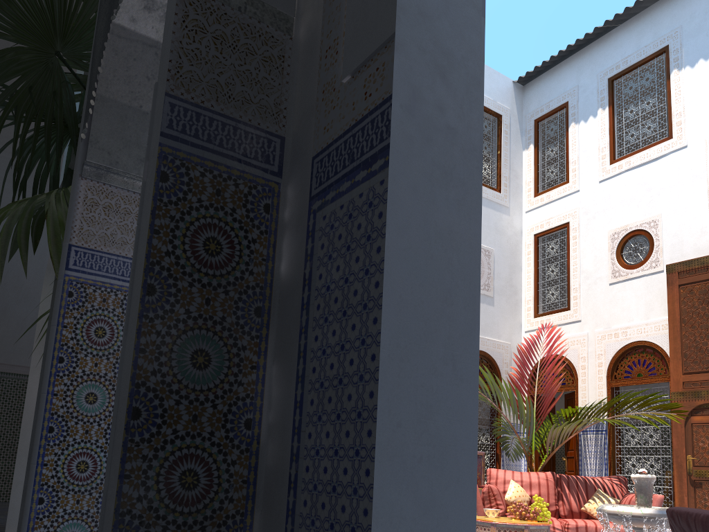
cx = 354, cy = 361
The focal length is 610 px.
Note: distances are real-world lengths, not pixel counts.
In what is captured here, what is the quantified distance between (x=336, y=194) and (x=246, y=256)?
0.26m

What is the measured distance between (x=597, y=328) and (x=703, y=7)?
3.04 metres

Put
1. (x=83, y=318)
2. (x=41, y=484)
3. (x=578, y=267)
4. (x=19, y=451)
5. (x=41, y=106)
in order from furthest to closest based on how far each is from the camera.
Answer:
(x=578, y=267) > (x=19, y=451) > (x=41, y=106) > (x=83, y=318) > (x=41, y=484)

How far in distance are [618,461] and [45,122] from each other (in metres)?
5.28

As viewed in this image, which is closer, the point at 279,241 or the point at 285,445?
the point at 285,445

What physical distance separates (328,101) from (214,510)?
82cm

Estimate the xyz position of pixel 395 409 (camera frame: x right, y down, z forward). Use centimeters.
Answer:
(4, 5, 66)

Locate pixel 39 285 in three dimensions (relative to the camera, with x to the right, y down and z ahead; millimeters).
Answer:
(-3440, -832, 6630)

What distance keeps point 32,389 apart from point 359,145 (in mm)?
3609

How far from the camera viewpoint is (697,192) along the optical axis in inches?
210

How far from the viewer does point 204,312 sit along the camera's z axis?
1188 millimetres

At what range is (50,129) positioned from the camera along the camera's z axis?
317cm

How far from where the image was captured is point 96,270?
2.12m

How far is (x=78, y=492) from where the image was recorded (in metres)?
2.00

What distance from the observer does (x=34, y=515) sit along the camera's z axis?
193 cm

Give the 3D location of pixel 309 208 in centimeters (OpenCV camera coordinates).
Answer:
(-9, -30, 119)

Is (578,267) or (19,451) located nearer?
(19,451)

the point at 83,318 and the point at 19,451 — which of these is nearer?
the point at 83,318

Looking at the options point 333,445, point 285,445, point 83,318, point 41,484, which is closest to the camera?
point 333,445

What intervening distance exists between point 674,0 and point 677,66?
0.71 meters

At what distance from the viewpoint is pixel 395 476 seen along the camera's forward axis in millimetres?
647

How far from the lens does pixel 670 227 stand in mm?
5487

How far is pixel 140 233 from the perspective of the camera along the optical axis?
111 centimetres
